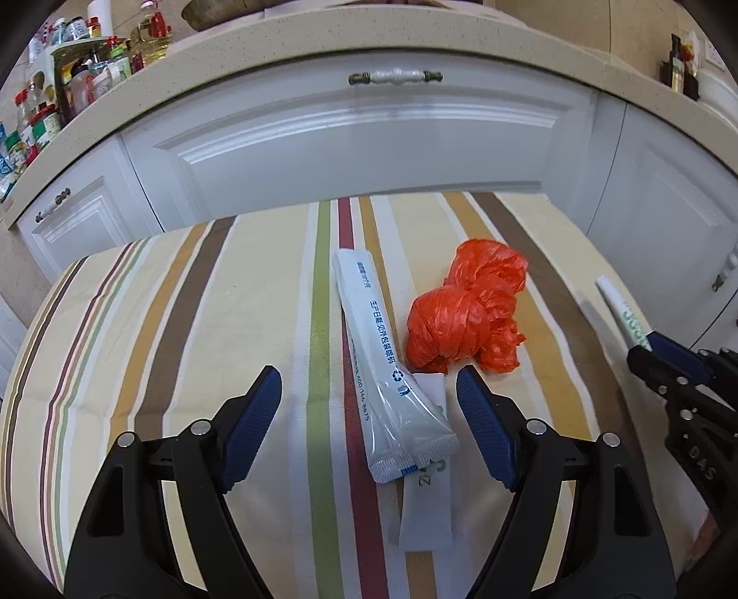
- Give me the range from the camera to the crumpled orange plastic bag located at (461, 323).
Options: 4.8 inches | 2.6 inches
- 4.8 inches
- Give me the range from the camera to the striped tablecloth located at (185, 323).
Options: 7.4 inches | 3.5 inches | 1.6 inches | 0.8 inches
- 7.4 inches
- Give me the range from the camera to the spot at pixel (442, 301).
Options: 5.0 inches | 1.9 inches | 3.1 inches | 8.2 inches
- 5.0 inches
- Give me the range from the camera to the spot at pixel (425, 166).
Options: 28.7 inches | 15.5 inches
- 15.5 inches
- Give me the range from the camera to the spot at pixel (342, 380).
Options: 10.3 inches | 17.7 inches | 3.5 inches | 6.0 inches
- 6.0 inches
